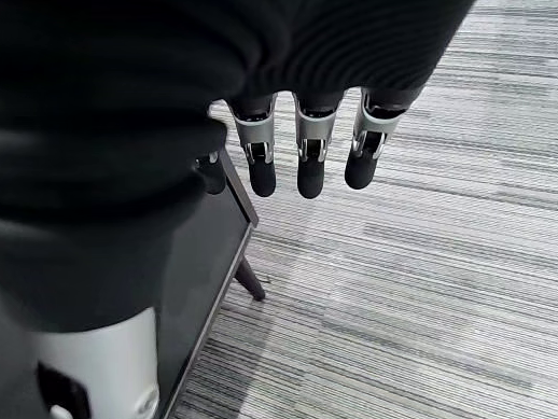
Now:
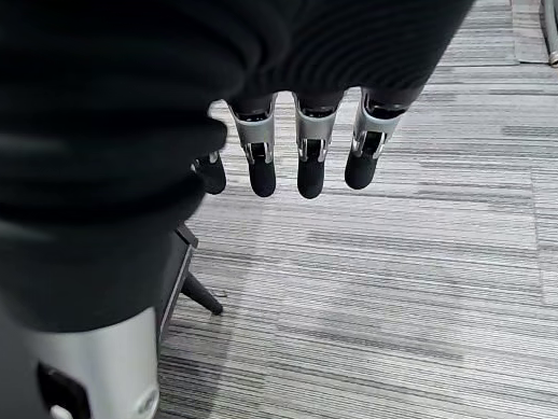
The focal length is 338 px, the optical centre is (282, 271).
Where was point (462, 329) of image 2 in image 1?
[535, 353]
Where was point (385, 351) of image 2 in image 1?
[441, 366]
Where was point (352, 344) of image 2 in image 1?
[405, 353]
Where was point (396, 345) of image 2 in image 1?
[456, 361]
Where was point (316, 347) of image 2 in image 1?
[363, 350]
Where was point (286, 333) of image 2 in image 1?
[331, 330]
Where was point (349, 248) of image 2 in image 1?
[410, 247]
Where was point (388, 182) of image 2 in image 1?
[461, 178]
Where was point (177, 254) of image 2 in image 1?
[236, 233]
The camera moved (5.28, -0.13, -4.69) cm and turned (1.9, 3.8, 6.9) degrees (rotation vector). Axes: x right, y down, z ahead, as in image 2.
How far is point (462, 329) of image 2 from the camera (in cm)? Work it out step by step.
Match in image 1: (535, 353)
Lens distortion: small
Corrected for the turn = (535, 353) rotated by (-1.9, -3.8, -6.9) degrees = (511, 332)
Shift in x = 511 - 462 = 49 px
Pixels from centre = 511 - 282 = 229 px
Depth = (focal length * move right - pixels from centre * move ahead) / shift = (338 * 5.28 - 229 * (-4.69)) / 49 = (1784.64 - (-1074.01)) / 49 = 2858.65 / 49 = 58.3 cm
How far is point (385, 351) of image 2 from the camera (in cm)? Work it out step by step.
Match in image 1: (441, 366)
Lens distortion: small
Corrected for the turn = (441, 366) rotated by (-1.9, -3.8, -6.9) degrees = (426, 357)
Shift in x = 426 - 385 = 41 px
Pixels from centre = 426 - 282 = 144 px
Depth = (focal length * move right - pixels from centre * move ahead) / shift = (338 * 5.28 - 144 * (-4.69)) / 41 = (1784.64 - (-675.36)) / 41 = 2460 / 41 = 60.0 cm
